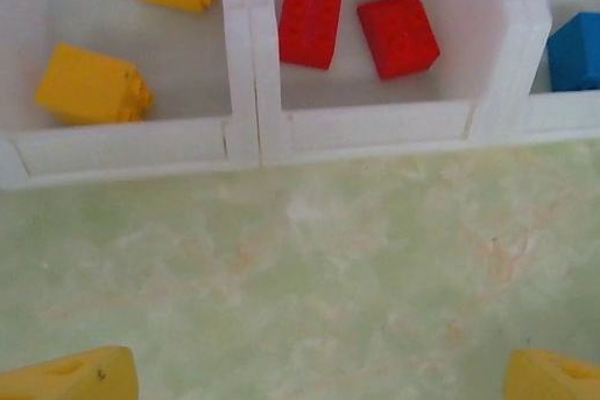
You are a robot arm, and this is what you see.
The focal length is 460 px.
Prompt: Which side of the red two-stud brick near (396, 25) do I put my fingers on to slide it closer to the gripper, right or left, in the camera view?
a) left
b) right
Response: b)

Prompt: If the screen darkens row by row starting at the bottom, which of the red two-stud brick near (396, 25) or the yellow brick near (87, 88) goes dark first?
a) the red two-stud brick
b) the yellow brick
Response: b)

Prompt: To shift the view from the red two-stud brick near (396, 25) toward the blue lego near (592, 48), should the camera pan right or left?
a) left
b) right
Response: b)

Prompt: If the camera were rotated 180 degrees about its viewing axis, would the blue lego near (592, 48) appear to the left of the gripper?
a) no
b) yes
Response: b)

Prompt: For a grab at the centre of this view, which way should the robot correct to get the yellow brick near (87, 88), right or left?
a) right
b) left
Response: b)

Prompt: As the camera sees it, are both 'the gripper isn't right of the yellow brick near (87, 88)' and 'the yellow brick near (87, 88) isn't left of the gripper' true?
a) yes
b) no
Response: b)

